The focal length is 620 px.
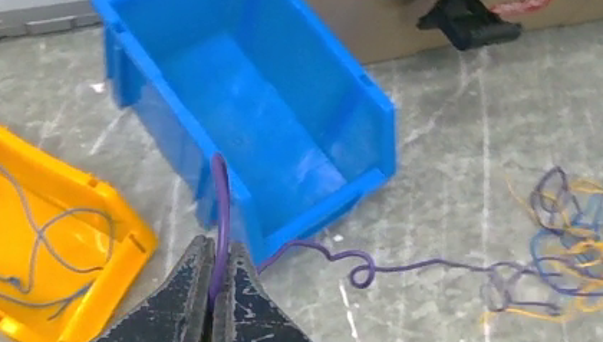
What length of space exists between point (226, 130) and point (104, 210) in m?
0.154

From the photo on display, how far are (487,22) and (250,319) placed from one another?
0.470 metres

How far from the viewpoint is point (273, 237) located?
0.481m

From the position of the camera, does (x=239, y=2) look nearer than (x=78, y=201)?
No

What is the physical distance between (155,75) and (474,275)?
0.334 m

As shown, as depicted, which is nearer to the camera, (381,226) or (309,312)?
(309,312)

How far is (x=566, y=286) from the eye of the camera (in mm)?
593

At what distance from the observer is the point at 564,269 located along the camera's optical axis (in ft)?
1.972

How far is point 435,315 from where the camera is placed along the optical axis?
54.8cm

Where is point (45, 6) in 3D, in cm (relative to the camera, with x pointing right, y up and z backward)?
(-22.8, 14.6, -53.4)

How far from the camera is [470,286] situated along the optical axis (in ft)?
1.864

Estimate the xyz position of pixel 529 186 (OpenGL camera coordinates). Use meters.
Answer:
(0.224, -0.015, -0.633)

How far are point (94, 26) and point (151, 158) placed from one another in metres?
0.152

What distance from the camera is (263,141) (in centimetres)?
57.6

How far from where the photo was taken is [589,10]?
713 mm

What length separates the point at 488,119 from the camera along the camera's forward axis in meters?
0.657

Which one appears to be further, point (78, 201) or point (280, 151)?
point (280, 151)

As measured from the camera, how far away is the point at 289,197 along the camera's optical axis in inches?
21.98

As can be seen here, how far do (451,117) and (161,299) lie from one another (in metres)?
0.579

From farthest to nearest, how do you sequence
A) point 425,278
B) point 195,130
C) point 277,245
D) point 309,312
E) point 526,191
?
point 526,191 → point 425,278 → point 309,312 → point 277,245 → point 195,130

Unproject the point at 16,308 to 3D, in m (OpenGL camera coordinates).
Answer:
(-0.219, -0.106, -0.458)

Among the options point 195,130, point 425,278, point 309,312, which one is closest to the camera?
point 195,130

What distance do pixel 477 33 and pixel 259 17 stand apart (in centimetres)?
19.1
